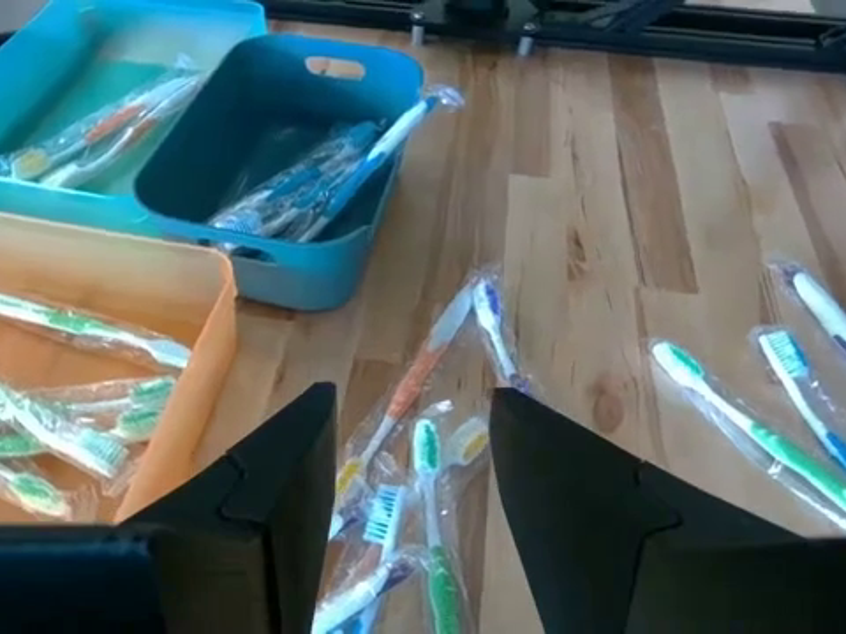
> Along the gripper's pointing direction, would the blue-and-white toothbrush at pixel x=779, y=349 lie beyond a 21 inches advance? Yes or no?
no
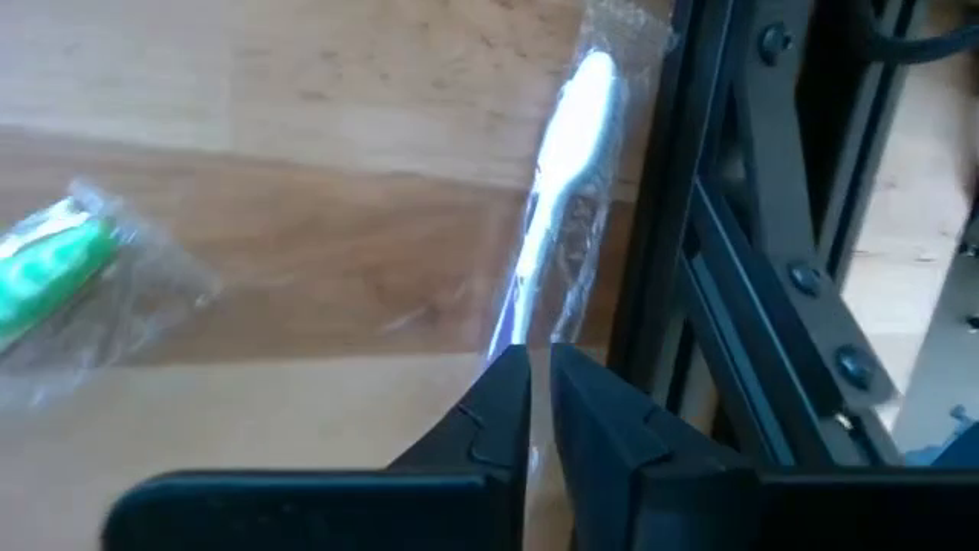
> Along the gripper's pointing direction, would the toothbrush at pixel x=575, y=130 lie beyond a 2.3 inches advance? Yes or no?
no
